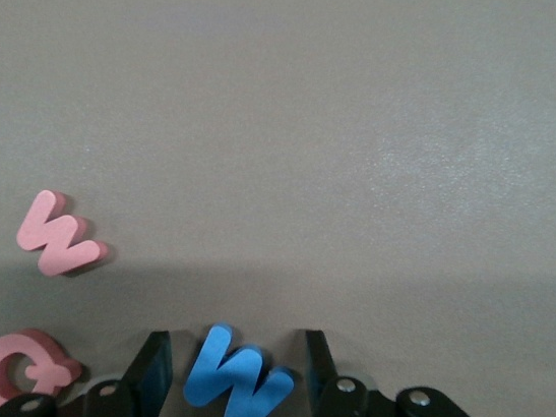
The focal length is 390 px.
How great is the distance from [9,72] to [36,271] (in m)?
0.09

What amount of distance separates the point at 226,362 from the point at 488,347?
105mm

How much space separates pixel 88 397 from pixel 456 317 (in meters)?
0.14

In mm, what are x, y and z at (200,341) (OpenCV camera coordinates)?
(-32, 54, 161)

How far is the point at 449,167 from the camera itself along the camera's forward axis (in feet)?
0.54

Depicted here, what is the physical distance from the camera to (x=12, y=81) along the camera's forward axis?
0.549ft

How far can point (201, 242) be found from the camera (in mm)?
163

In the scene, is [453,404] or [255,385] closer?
[453,404]

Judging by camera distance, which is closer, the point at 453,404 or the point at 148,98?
the point at 453,404

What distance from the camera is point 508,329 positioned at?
16.0 cm

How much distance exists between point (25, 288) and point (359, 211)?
0.14m

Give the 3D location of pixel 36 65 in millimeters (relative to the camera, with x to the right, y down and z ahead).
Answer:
(-107, -63, 168)

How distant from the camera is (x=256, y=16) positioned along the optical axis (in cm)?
16.9

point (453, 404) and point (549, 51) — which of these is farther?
point (549, 51)

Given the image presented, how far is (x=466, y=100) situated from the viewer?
166 millimetres

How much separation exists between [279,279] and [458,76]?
0.372ft

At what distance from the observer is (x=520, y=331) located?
6.30 inches

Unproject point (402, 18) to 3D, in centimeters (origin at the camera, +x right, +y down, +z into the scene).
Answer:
(5.3, -8.1, 16.8)

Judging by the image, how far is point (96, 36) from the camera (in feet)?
0.55

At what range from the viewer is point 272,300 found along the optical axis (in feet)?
0.53

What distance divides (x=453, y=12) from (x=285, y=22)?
7.2 centimetres
